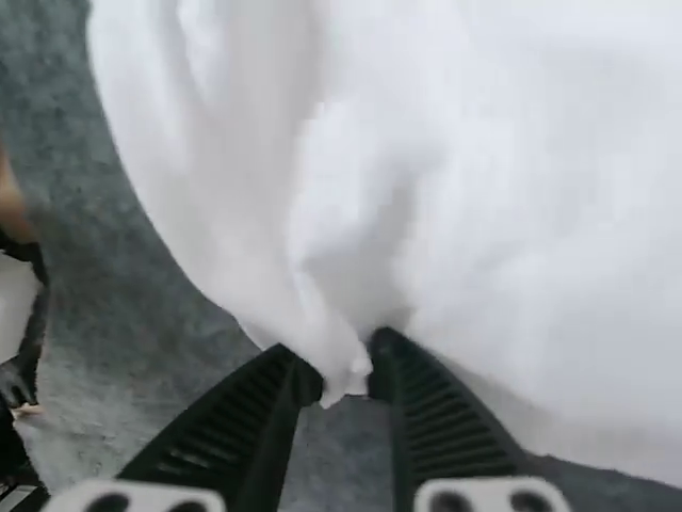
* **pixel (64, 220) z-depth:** 16 cm
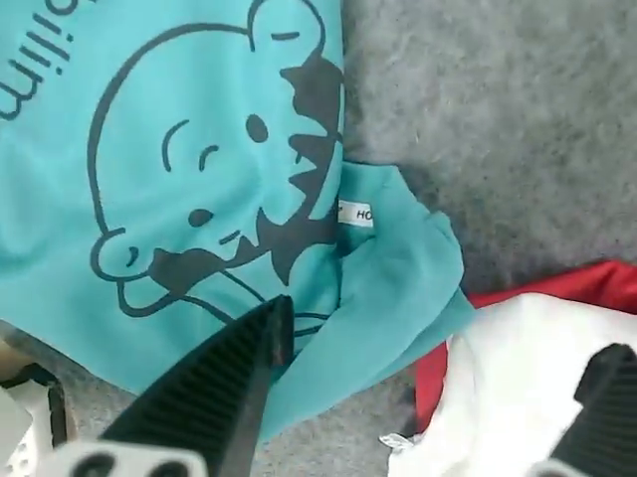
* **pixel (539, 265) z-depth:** 22 cm
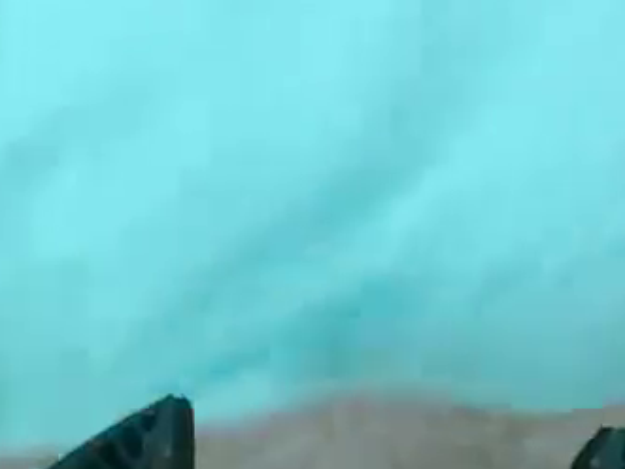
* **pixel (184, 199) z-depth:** 17 cm
